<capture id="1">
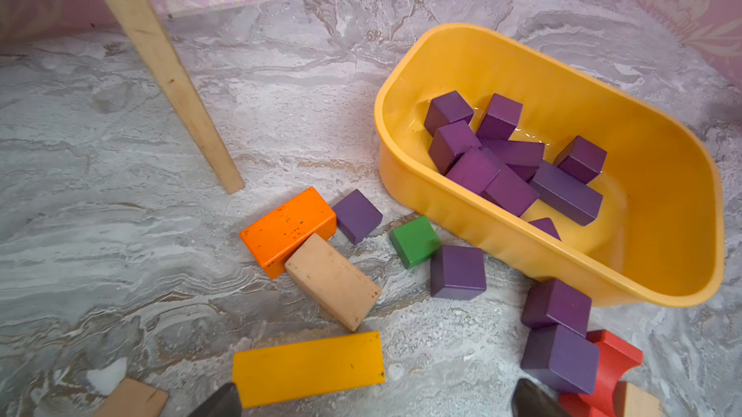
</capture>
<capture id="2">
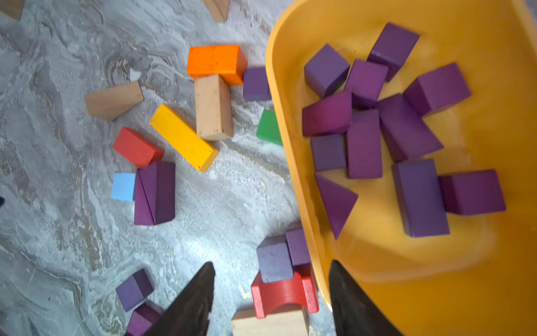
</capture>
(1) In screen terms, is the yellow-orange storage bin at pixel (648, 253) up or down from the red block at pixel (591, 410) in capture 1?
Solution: up
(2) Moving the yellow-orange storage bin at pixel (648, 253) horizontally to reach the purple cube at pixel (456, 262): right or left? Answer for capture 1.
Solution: left
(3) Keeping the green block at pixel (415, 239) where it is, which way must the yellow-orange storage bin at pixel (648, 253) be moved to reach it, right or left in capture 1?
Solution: left
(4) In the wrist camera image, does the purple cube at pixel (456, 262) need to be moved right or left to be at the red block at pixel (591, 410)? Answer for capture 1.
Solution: right
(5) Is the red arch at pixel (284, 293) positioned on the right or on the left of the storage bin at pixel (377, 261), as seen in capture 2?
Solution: left
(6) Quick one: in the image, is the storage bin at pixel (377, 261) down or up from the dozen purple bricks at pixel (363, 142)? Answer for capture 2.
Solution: down
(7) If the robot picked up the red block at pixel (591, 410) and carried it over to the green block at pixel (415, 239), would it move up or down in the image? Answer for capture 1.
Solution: up
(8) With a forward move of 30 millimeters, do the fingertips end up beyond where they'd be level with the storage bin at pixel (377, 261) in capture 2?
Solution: no
